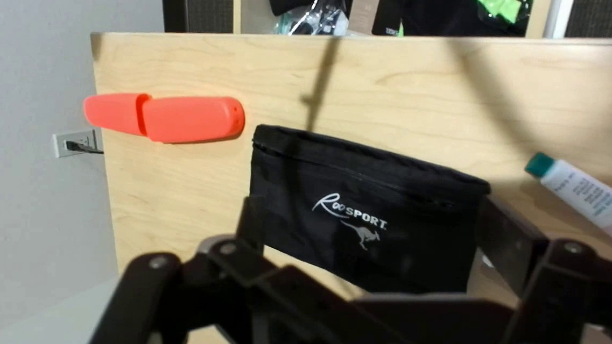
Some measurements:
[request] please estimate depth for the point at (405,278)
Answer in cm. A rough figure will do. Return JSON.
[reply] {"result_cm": 25}
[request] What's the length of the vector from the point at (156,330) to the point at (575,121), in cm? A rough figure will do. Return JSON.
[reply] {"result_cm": 22}
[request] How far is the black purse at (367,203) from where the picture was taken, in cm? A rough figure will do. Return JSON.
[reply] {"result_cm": 25}
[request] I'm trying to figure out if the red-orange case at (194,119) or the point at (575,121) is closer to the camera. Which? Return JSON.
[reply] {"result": "point at (575,121)"}
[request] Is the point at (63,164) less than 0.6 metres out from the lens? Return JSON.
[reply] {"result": false}
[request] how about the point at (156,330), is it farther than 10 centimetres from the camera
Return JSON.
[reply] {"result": false}
